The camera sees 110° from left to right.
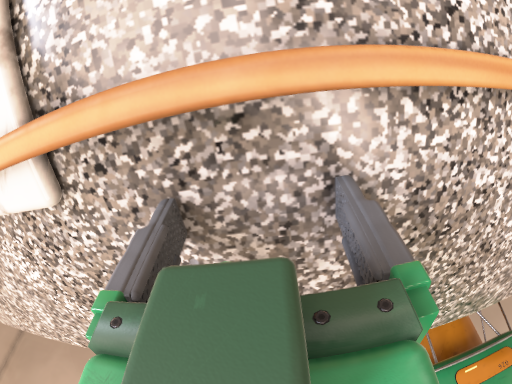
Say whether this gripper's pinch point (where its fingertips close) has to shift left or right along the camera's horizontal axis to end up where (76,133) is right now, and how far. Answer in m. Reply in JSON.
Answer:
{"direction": "left", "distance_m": 0.087}

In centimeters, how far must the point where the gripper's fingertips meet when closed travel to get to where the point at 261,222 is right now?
1.2

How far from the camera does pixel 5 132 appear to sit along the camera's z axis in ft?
0.367

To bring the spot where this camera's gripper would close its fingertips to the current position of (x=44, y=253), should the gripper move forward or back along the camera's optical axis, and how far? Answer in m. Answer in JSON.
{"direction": "forward", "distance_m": 0.030}

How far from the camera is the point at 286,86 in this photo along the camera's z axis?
0.334 ft

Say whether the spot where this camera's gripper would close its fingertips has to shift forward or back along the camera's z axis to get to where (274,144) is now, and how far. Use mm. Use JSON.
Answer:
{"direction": "back", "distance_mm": 20}

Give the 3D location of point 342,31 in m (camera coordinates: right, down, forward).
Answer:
(0.042, -0.077, 0.108)

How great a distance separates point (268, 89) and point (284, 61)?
0.044ft

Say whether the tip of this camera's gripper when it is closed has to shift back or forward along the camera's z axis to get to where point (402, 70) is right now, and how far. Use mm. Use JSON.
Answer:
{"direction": "back", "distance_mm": 60}

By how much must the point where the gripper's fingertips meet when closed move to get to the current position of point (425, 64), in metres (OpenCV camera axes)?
(0.078, -0.068, -0.062)

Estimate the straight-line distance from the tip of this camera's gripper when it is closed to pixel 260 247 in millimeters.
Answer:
32

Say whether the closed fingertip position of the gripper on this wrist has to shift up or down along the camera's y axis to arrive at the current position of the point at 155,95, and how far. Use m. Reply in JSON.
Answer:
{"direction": "up", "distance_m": 0.049}

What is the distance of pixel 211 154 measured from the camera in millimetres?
141

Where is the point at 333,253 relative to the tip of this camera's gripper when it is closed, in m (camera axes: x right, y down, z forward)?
(0.054, 0.034, 0.019)

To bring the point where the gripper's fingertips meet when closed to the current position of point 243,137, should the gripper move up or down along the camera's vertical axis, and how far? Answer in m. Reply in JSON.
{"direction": "up", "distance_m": 0.037}

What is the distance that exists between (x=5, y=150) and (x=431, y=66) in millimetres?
232

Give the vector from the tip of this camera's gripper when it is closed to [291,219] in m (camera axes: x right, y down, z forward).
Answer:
(0.022, 0.008, 0.004)

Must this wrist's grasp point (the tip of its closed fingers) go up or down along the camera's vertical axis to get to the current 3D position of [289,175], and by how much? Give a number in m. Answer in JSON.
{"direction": "up", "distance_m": 0.018}

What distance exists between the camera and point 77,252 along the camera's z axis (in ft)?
0.602
